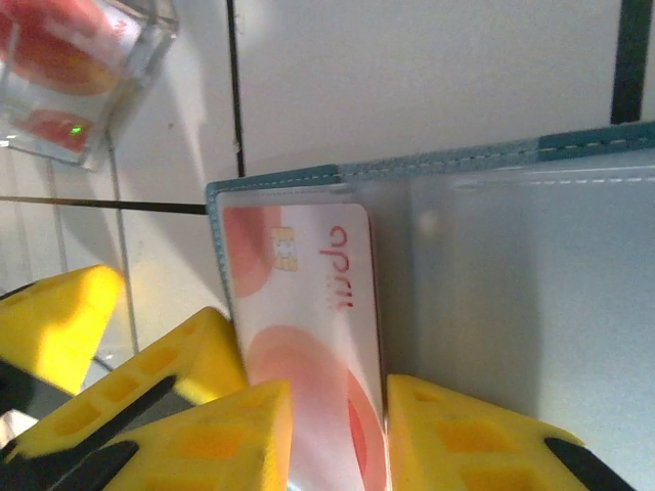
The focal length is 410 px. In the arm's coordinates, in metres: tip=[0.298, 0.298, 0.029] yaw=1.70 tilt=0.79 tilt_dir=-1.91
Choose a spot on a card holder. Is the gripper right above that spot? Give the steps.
Card holder: pixel (533, 307)
Going straight down, the gripper lands at: (347, 392)
Gap right in the image ≈ 0.038 m
Gap up in the image ≈ 0.026 m
Image right, in the arm's axes = (cos(yaw), sin(yaw)) = (cos(1.70), sin(1.70)) = (-0.129, 0.992)
Image up, in the arm's axes = (-sin(yaw), cos(yaw)) = (-0.992, -0.129)
Move = gap right · image right + gap up · image up = 0.038 · (-0.129, 0.992) + 0.026 · (-0.992, -0.129) = (-0.031, 0.034) m
Target = tip + move = (0.298, 0.298) + (-0.031, 0.034) = (0.267, 0.332) m
Distance to move = √((-0.031)² + 0.034²) = 0.046 m
Lined up (within 0.02 m)? 0.046 ≥ 0.02, so no
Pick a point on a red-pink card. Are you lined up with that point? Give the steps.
Red-pink card: pixel (307, 307)
Going straight down, the gripper lands at: (347, 392)
Gap right in the image ≈ -0.012 m
Gap up in the image ≈ 0.020 m
Image right, in the arm's axes = (cos(yaw), sin(yaw)) = (cos(1.70), sin(1.70)) = (-0.129, 0.992)
Image up, in the arm's axes = (-sin(yaw), cos(yaw)) = (-0.992, -0.129)
Move = gap right · image right + gap up · image up = -0.012 · (-0.129, 0.992) + 0.020 · (-0.992, -0.129) = (-0.018, -0.014) m
Target = tip + move = (0.298, 0.298) + (-0.018, -0.014) = (0.280, 0.284) m
Distance to move = √((-0.018)² + (-0.014)²) = 0.023 m
Lined up (within 0.02 m)? 0.023 ≥ 0.02, so no
